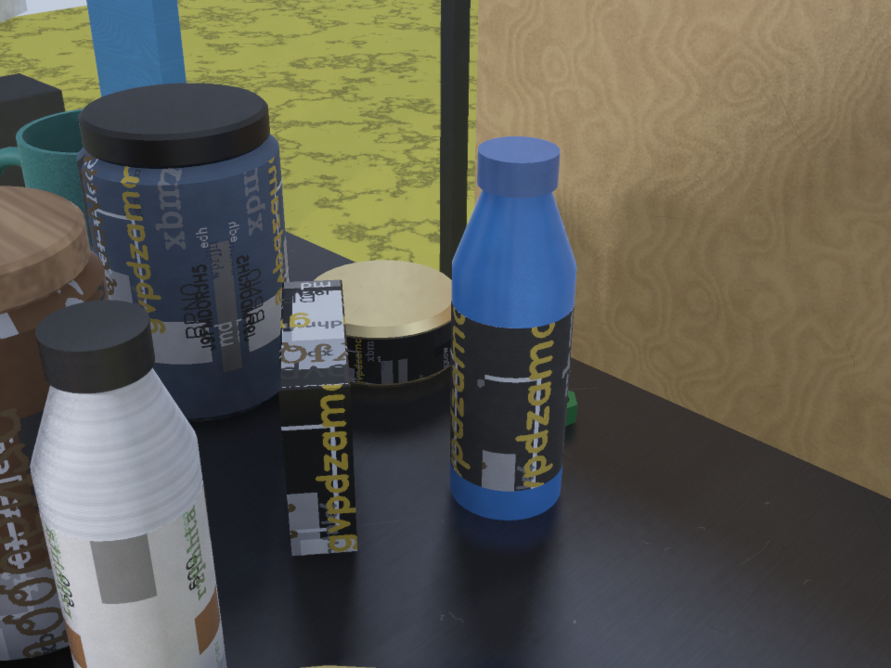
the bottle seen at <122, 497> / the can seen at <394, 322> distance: 24 cm
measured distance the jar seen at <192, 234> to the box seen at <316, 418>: 11 cm
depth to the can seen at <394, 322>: 51 cm
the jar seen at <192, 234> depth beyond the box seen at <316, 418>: 6 cm
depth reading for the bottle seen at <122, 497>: 29 cm
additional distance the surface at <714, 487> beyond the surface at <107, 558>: 16 cm
